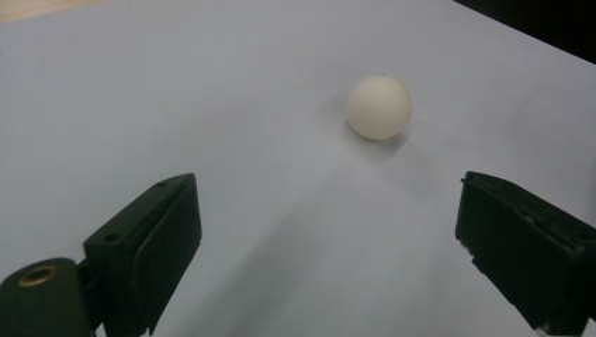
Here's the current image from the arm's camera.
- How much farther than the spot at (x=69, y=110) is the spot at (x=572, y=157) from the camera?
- Something like 3.9 cm.
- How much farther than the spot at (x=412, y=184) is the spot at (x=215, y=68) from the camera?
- Something like 3.9 cm.
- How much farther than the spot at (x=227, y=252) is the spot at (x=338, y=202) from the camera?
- Something like 2.5 cm.
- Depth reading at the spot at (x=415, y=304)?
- Approximately 14.3 cm.
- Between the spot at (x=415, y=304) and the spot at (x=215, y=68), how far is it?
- Around 19.8 cm, point to point.
